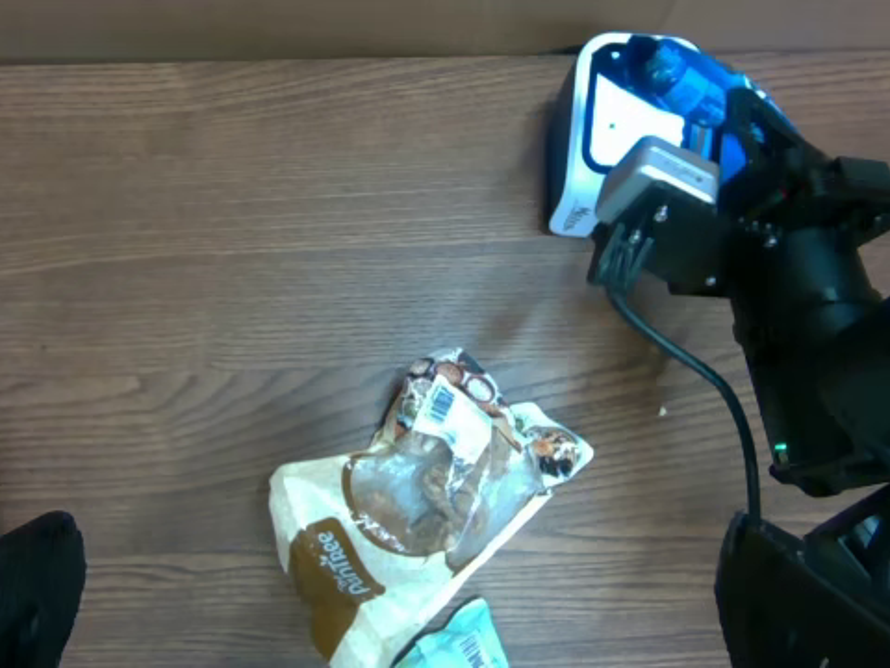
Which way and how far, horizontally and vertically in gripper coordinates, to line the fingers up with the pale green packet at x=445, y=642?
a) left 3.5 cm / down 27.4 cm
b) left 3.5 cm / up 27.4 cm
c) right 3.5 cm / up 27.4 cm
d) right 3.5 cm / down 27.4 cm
d
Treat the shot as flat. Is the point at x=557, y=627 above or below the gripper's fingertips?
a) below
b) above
a
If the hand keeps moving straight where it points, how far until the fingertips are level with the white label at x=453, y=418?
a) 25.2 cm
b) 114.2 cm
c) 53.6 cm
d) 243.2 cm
a
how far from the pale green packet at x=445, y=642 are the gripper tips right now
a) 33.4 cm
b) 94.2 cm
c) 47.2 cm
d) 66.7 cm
a
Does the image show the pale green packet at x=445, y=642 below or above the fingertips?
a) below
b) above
a
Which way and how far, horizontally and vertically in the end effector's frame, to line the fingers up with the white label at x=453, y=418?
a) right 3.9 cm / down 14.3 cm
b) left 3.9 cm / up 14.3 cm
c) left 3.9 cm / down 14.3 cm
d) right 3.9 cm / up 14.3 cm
a
